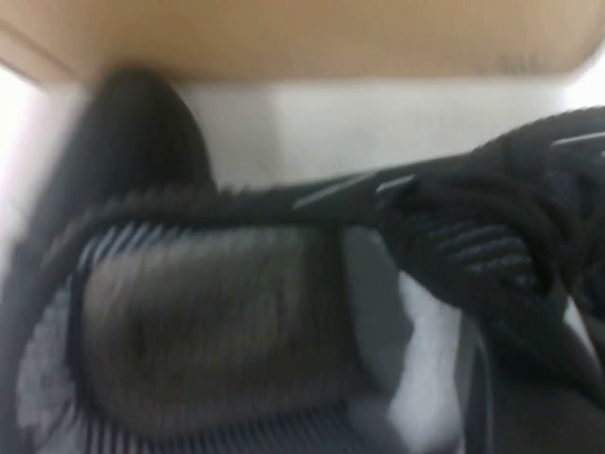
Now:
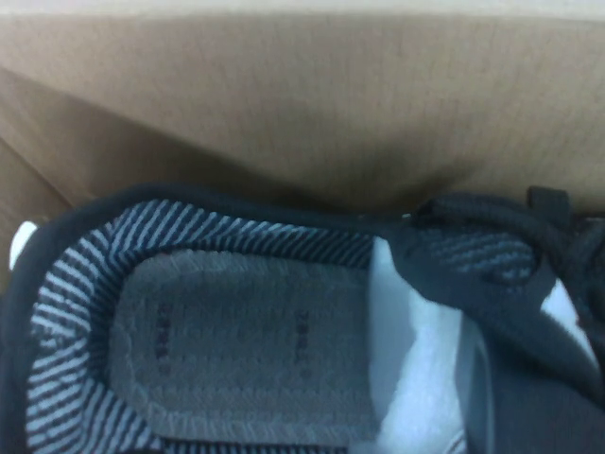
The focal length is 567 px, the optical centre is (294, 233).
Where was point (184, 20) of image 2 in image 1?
out of view
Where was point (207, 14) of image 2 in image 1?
out of view
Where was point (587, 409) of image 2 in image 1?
on the gripper
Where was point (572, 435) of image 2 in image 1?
on the gripper
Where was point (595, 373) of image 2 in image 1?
on the gripper
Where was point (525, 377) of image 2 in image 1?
on the gripper
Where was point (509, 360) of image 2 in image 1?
on the gripper
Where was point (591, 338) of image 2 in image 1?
on the gripper
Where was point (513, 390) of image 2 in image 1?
on the gripper
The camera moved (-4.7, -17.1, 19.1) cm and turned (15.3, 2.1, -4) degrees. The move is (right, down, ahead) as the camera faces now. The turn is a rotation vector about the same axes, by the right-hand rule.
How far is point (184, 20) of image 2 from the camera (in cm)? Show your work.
Same point in image 1: out of view, so can't triangulate
Depth by eye ≈ 14.4 cm
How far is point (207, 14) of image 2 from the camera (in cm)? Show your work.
Same point in image 1: out of view, so can't triangulate
Depth by eye ≈ 14.1 cm
